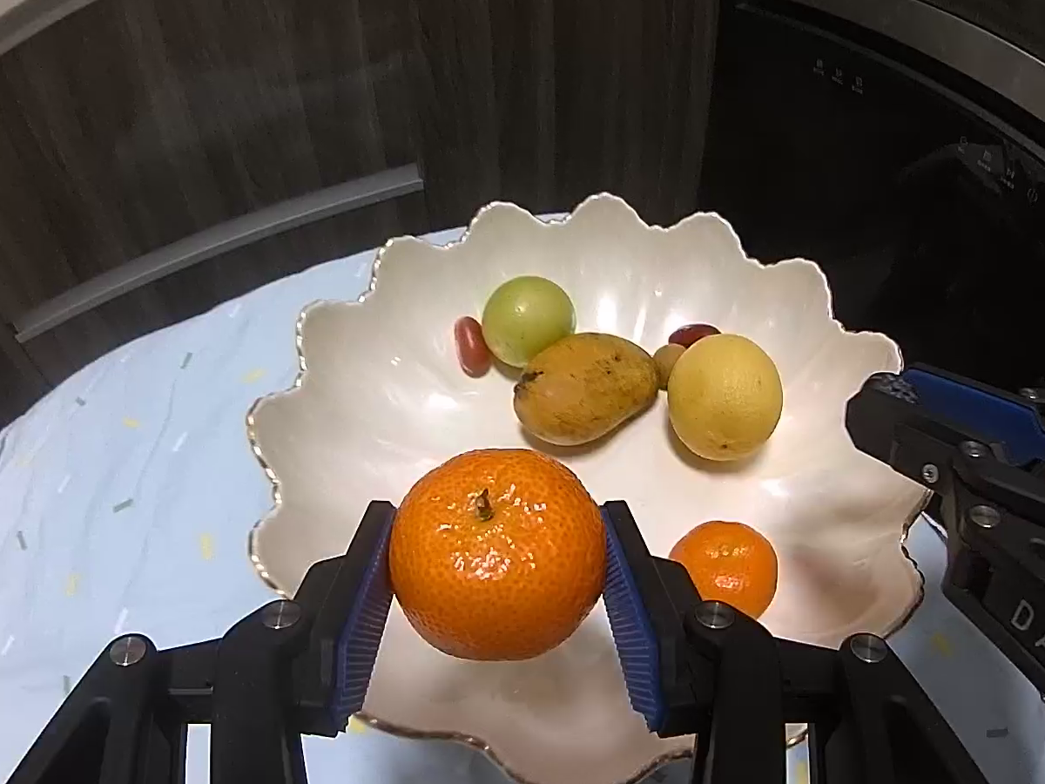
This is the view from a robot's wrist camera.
How wide does the hand have to open to take the large orange mandarin seen at (500, 534)? Measure in mm. Just the number. 43
How far does the camera sit from the white scalloped bowl? Measure in mm. Just the number. 264
distance camera the large orange mandarin seen at (500, 534)
Measure in mm. Just the number. 95
